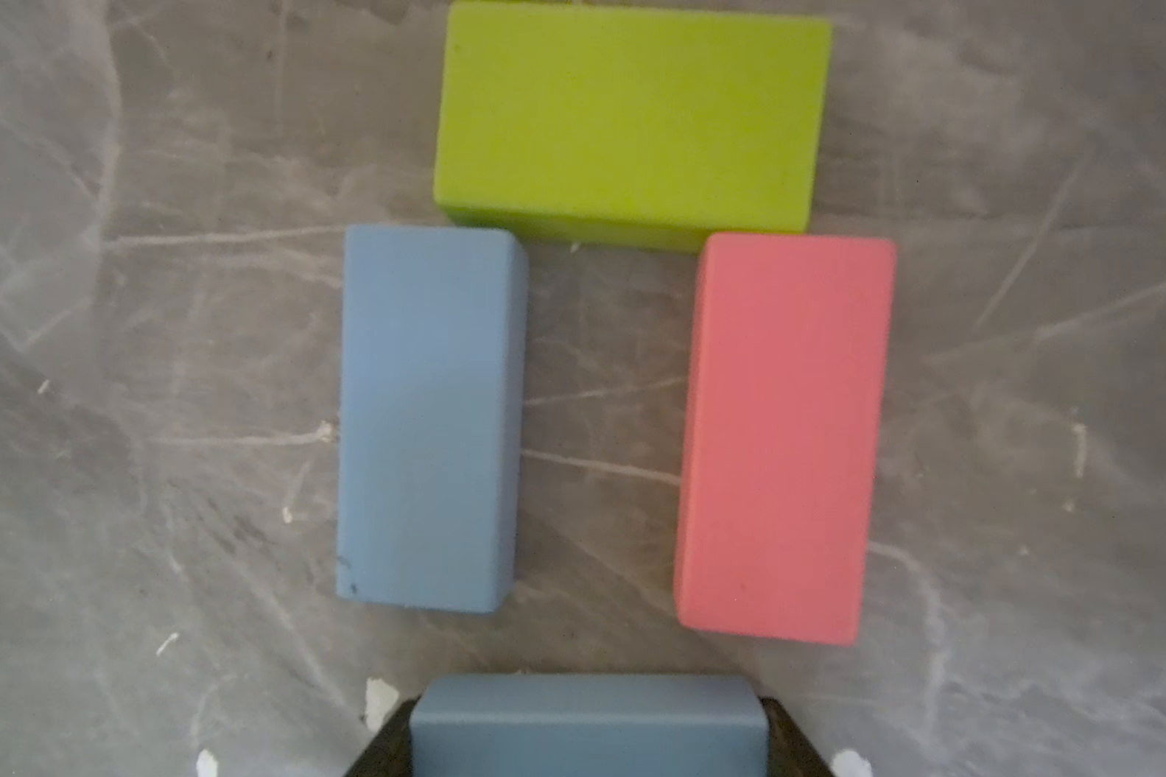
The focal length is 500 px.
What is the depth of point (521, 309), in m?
0.084
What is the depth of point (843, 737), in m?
0.090
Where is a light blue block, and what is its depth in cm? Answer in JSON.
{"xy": [428, 416], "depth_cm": 7.8}
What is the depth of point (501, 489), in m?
0.079
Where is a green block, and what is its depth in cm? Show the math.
Position in the image: (627, 122)
Opposite edges: (439, 111), (819, 140)
Apparent size = √((819 − 439)² + (140 − 111)²) = 381 px
Actual size ≈ 5.5 cm
Depth = focal length × actual size ÷ apparent size = 500 × 5.5 ÷ 381 = 7.2 cm
